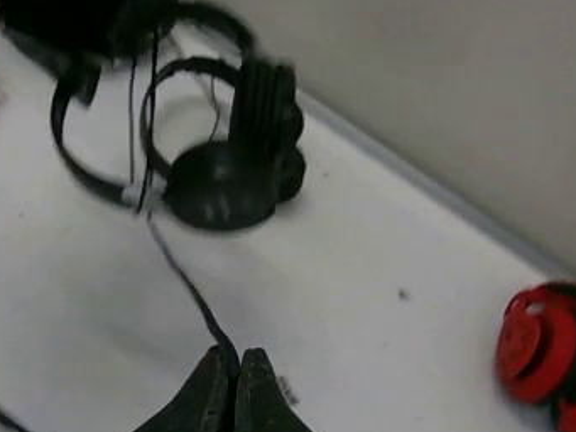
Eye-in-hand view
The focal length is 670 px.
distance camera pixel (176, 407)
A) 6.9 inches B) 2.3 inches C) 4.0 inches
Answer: C
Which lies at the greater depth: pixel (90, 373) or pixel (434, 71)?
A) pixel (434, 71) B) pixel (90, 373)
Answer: A
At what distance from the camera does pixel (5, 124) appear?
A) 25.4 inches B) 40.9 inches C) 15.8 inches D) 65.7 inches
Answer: A
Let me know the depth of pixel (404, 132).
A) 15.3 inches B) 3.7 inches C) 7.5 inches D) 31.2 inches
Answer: D
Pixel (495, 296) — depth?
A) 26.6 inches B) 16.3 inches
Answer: A
